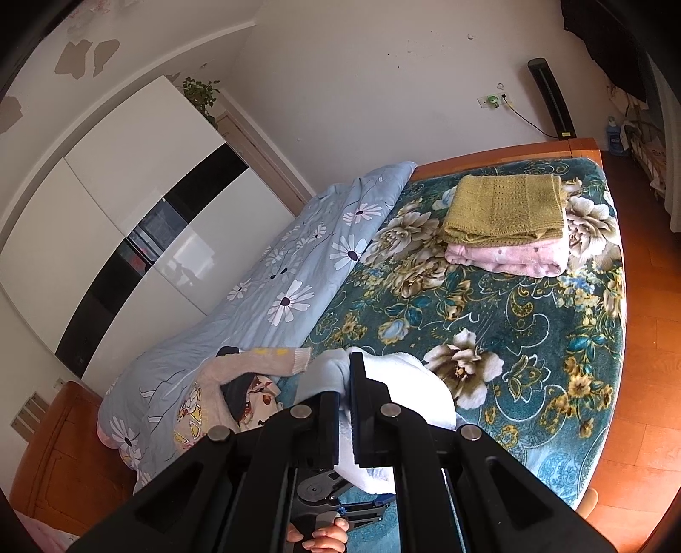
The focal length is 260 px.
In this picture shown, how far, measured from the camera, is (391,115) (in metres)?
1.854

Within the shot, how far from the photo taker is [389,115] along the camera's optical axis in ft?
6.092

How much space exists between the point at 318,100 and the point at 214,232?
168.7 cm

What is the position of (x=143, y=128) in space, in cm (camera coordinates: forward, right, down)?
(120.9, -143.6, -120.6)

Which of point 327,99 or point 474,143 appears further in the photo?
point 327,99

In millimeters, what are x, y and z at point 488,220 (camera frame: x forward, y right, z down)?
(458, 304, -148)

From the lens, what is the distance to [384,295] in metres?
0.687

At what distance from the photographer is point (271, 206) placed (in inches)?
75.78

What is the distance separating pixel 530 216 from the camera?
0.379 meters

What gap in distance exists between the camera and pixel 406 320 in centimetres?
57.9

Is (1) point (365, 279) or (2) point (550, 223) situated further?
(1) point (365, 279)

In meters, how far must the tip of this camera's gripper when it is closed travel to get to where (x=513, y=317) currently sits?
0.416

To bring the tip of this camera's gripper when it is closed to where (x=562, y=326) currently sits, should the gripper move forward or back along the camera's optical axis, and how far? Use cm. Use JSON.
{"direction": "forward", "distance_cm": 19.1}

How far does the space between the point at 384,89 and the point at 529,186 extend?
1.909 metres

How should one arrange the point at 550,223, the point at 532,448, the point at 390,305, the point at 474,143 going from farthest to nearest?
the point at 474,143 > the point at 390,305 > the point at 550,223 > the point at 532,448

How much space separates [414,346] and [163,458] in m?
1.006

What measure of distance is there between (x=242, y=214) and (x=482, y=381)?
6.148ft

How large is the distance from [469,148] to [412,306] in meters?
1.843

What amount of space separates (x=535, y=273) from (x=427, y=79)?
1.860 meters

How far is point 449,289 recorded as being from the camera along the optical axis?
55.3 centimetres

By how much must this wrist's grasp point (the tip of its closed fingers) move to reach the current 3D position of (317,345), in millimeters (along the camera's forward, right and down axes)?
(599, -64, 111)

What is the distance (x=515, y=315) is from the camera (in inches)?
15.72

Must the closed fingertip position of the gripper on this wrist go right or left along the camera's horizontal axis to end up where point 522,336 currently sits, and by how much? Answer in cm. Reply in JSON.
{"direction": "right", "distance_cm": 31.3}

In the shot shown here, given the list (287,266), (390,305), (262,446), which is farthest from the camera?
(287,266)

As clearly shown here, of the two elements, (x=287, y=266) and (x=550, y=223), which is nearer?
(x=550, y=223)

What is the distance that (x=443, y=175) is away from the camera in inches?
36.37

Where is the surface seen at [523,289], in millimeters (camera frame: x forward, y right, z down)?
(416, 355, -7)
